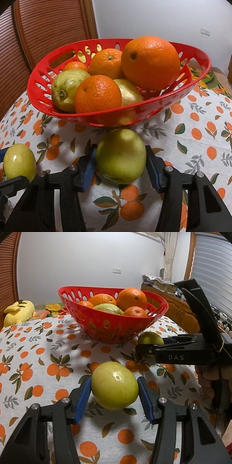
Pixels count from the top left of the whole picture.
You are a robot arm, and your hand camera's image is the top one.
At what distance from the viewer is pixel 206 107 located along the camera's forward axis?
0.162 metres

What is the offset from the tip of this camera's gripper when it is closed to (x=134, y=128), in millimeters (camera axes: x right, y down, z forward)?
(20, -21, 28)

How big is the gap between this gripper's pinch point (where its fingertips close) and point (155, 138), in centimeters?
4.9

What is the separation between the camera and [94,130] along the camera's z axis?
0.163 m

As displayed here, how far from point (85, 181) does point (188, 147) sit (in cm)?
13.4

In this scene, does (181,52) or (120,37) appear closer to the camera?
(181,52)

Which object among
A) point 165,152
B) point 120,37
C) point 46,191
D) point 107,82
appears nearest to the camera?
point 46,191

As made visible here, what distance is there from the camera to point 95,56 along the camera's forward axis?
165 mm

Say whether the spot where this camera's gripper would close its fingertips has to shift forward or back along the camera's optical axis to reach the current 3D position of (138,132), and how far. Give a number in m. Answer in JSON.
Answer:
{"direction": "forward", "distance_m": 0.022}

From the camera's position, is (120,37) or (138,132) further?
(120,37)

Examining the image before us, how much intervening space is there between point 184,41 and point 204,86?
124.3 centimetres

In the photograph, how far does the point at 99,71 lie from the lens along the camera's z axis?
0.513 ft

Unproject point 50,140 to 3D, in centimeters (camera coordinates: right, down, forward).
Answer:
(-11.2, 4.1, 15.9)

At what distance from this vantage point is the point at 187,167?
0.344 ft

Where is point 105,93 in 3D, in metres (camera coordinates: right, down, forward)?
(-0.008, -0.017, 0.086)

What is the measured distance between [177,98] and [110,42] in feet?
0.741

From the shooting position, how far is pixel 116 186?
107 mm

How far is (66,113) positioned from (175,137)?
0.145 metres

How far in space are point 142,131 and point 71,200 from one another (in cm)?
12.5

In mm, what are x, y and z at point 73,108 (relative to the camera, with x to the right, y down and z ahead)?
(-46, -8, 115)

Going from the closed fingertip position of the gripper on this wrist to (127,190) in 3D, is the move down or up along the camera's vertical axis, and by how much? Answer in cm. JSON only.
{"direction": "down", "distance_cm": 4.4}

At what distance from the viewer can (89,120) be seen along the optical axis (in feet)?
0.218

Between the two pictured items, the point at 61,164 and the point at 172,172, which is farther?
the point at 61,164

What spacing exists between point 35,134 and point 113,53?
20.4 cm

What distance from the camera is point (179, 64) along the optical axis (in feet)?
0.360

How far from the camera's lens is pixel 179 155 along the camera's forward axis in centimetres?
11.8

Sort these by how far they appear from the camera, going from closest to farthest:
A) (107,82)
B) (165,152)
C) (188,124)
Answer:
(107,82) → (165,152) → (188,124)
